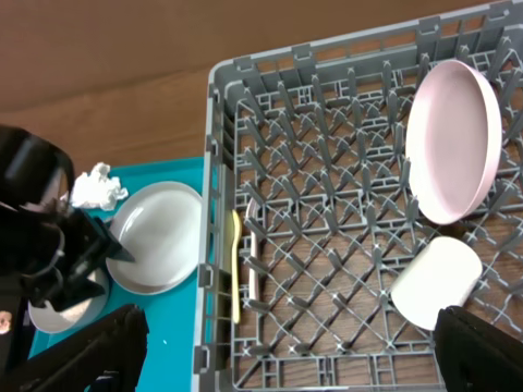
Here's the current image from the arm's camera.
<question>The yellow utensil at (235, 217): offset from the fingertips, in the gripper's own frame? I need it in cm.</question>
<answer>Left by 8.2 cm, down by 17.5 cm, forward by 38.5 cm</answer>
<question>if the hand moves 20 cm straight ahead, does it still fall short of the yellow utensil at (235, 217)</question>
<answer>Yep</answer>
